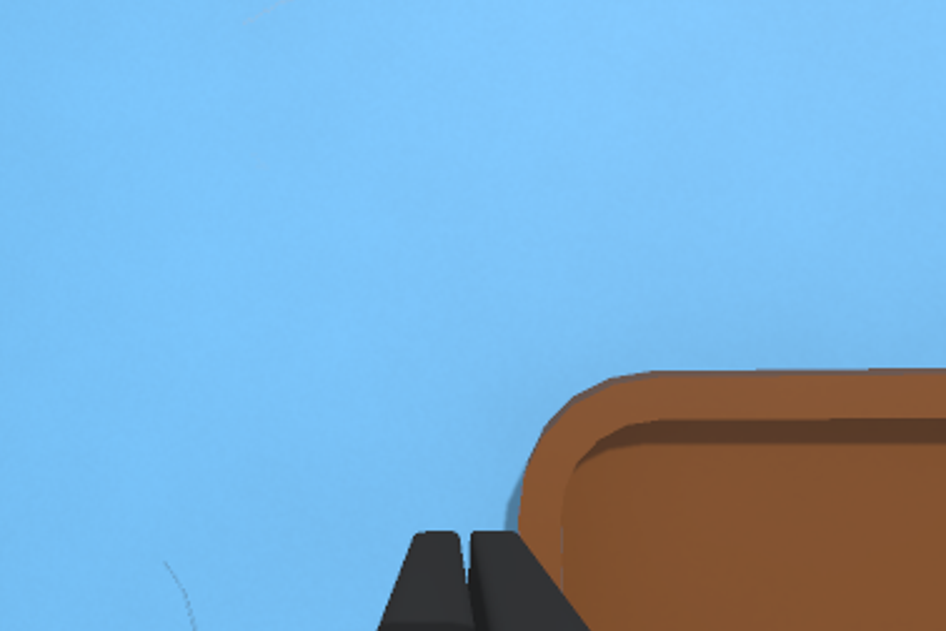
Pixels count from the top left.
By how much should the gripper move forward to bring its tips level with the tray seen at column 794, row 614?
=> approx. 0.02 m
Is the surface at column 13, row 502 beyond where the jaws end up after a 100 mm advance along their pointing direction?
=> nope
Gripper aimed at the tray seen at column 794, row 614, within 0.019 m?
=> nope
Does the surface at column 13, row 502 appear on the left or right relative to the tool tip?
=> left
